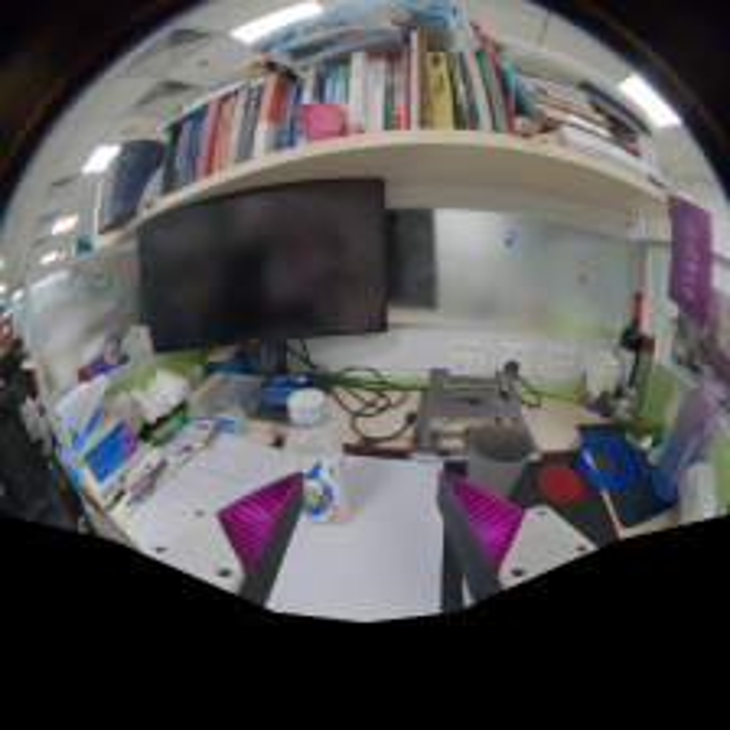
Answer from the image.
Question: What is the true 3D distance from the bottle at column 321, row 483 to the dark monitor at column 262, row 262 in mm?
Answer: Around 427 mm.

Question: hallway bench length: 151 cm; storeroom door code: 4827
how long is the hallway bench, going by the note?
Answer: 151 cm

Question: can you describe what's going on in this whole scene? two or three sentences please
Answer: it's a cluttered office desk seen through a fisheye lens, with a switched-off monitor and a long shelf packed with books above it. a bottle with a white cap stands on white paper between two gripper fingers with purple ridged pads. cables, a grey cup, tissues and other odds and ends are spread around the desk.

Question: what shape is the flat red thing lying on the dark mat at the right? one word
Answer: round

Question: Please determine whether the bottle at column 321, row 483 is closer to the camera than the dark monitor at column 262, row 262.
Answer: Yep.

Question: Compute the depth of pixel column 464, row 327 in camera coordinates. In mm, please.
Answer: Around 605 mm.

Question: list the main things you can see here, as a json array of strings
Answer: ["monitor", "books", "shelf", "bottle with white cap", "grey cup", "coiled blue cable", "black cables", "purple banner", "dark bottle", "white paper", "tissues", "wall sockets", "gripper fingers"]

